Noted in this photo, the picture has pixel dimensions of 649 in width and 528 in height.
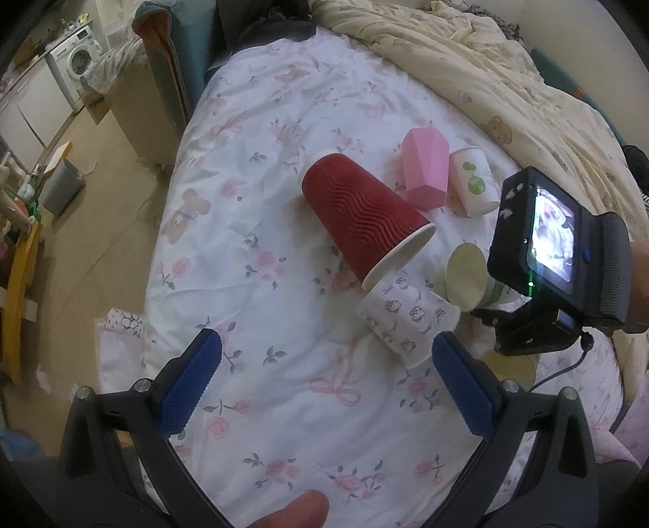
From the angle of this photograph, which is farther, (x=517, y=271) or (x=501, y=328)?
(x=501, y=328)

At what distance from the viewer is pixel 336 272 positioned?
0.806 ft

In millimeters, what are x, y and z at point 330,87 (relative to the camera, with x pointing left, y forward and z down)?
(-7, 358, -299)

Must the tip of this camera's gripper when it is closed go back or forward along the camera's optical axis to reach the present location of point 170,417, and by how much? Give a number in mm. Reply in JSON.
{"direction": "back", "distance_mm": 72}

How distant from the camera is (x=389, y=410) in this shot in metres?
0.20

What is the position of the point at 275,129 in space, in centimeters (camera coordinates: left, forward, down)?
(7.0, 30.7, -18.1)

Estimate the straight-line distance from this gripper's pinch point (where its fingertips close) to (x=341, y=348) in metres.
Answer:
0.10

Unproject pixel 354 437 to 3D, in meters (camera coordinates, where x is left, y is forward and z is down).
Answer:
(-0.026, 0.185, 0.160)

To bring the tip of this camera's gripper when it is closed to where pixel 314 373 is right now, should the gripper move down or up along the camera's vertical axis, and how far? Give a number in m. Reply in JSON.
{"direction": "down", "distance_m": 0.065}

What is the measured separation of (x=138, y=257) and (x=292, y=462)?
2.729ft

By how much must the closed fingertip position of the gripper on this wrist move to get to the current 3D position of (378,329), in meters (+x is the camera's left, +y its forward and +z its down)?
(-0.043, 0.064, 0.021)

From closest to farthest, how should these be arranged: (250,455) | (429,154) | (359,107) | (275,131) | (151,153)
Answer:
(250,455), (429,154), (275,131), (359,107), (151,153)

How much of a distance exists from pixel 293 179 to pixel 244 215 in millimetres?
72

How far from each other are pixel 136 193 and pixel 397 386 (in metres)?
1.09

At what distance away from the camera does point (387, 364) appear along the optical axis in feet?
0.72

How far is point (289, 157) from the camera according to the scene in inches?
11.34

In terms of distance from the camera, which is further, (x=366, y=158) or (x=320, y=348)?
(x=366, y=158)

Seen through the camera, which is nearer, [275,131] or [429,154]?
[429,154]

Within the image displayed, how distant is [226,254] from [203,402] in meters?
0.14

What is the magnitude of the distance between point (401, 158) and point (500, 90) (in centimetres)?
33.7

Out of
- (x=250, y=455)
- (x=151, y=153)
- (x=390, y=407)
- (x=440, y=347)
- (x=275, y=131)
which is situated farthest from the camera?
(x=151, y=153)

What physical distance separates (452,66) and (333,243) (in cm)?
47.9

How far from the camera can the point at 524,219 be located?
0.370 ft

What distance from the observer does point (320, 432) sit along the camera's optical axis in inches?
7.23

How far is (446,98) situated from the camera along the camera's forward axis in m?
0.40

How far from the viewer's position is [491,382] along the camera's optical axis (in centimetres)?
6.5

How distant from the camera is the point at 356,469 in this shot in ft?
0.56
